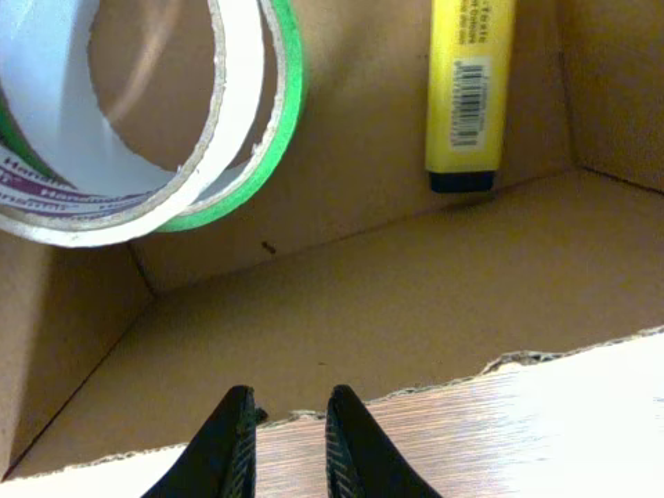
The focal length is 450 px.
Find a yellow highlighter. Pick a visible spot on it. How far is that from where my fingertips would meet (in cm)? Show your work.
Where the fingertips would meet: at (296, 409), depth ~ 9.5 cm
Yellow highlighter: at (466, 83), depth ~ 15.3 cm
Ahead = object depth - fingertip depth = 15.3 - 9.5 = 5.8 cm
Right of the fingertips ~ 5.8 cm
Down from the fingertips ~ -9.1 cm
Straight-line distance = sqrt(ahead**2 + right**2 + down**2) = sqrt(5.8**2 + 5.8**2 + (-9.1)**2) = 12.3 cm
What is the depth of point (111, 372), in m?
0.151
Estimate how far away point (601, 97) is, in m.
0.145
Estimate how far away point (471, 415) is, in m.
0.211
